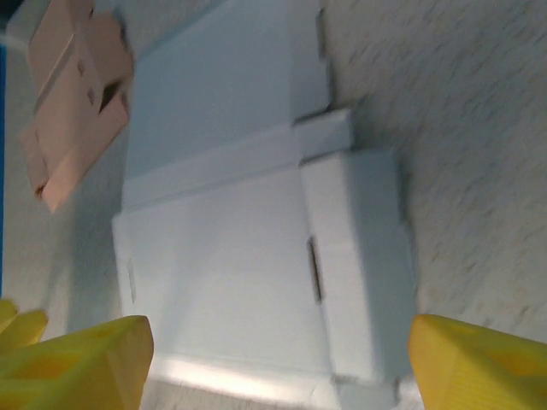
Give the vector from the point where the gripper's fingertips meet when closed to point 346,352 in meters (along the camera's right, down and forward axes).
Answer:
(0.040, 0.049, 0.100)

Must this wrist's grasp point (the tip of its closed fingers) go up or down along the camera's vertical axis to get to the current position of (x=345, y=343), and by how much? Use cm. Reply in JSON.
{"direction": "down", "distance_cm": 4.4}

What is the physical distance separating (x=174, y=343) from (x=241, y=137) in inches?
7.10

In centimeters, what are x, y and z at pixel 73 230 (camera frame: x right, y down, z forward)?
(-27.1, 2.9, 44.8)

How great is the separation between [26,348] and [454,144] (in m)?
0.197

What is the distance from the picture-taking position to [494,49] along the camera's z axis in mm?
171

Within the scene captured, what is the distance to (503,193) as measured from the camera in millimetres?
166

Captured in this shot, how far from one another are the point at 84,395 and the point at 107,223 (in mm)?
370

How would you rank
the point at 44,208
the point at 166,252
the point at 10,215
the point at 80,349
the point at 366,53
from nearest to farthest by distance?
the point at 80,349
the point at 366,53
the point at 166,252
the point at 44,208
the point at 10,215

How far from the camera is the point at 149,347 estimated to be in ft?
0.303

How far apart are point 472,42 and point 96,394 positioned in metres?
0.220

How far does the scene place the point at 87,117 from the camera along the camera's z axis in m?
0.412

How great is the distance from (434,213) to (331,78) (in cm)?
11.3

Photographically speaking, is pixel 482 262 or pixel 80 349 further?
pixel 482 262

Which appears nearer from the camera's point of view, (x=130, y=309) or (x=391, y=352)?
(x=391, y=352)

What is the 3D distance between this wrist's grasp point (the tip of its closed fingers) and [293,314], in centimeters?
12.5

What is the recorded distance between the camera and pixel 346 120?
195mm

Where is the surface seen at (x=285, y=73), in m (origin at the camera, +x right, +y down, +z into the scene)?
(0.008, -0.101, 0.249)

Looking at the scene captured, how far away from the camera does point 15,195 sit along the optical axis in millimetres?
595

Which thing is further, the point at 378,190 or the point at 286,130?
the point at 286,130

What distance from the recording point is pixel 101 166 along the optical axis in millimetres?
412

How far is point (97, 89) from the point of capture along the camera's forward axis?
0.387 meters

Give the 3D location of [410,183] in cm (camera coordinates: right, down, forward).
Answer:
(7.9, -1.5, 19.3)

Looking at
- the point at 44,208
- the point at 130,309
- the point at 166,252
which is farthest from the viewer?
the point at 44,208

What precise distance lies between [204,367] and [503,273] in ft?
0.712

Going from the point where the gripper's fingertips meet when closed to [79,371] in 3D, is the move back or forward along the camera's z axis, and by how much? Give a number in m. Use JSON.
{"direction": "back", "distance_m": 0.030}

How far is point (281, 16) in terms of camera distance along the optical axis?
0.839 ft
